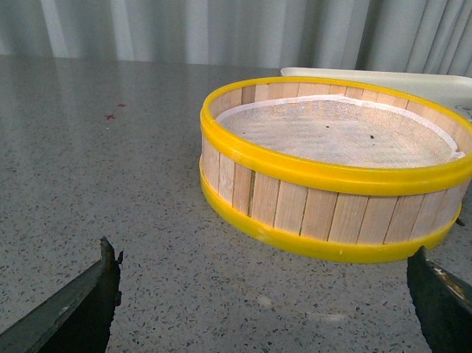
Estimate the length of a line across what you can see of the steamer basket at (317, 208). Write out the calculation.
Real span ~ 17.8 cm
Opposite edges: (202, 147), (464, 191)
Apparent span = sqrt((464 - 202)**2 + (191 - 147)**2) = 266 px
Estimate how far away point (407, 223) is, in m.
0.211
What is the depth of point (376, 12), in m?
0.694
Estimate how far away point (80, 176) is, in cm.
30.2
